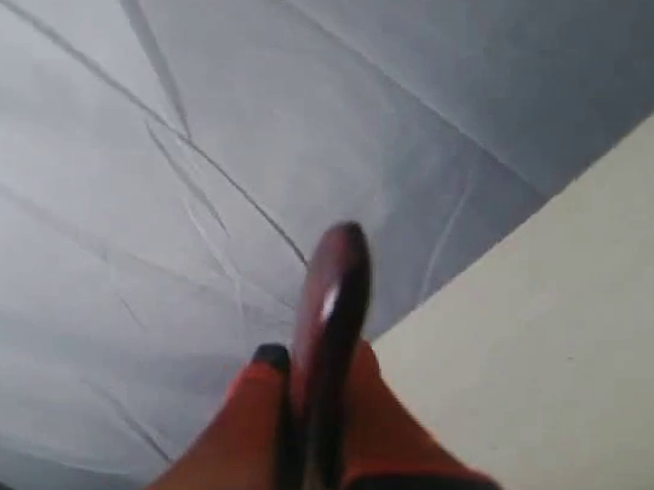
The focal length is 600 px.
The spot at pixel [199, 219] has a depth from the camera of 53.2 cm.
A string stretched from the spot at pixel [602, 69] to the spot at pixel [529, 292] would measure 20.3 cm.
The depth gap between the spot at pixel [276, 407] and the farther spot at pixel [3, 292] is 49.7 cm.
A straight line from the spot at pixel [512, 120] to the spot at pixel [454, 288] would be 15.2 cm long.
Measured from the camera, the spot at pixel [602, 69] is 44.4 cm away.
